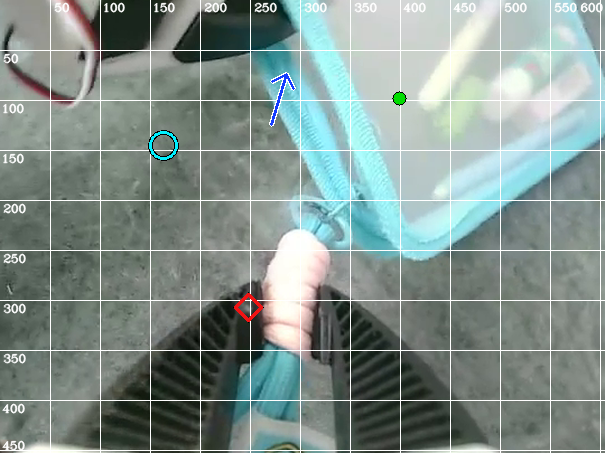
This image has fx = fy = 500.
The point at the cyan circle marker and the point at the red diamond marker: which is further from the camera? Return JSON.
{"result": "point at the cyan circle marker"}

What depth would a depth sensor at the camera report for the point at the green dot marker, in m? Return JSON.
{"result_m": 0.229}

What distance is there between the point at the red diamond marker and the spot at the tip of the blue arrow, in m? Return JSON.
{"result_m": 0.131}

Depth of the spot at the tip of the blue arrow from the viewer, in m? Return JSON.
{"result_m": 0.219}

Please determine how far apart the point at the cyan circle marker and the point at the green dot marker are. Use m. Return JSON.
{"result_m": 0.129}

